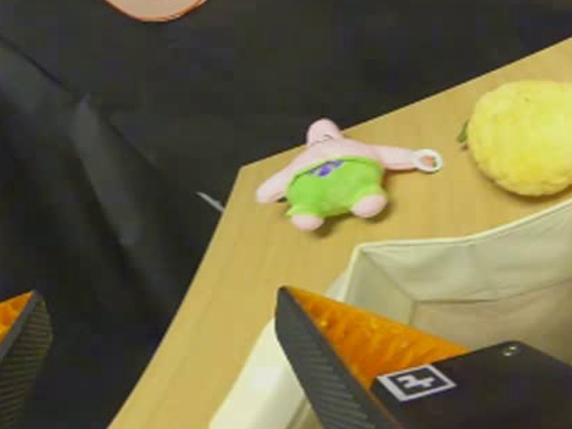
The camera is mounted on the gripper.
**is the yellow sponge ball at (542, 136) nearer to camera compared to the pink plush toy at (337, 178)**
Yes.

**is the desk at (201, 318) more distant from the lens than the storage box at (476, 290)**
Yes.

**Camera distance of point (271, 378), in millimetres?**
494mm.

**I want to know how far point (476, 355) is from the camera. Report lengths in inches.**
3.9in.

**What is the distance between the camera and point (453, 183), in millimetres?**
571mm.

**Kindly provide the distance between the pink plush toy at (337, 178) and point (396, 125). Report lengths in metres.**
0.231m.

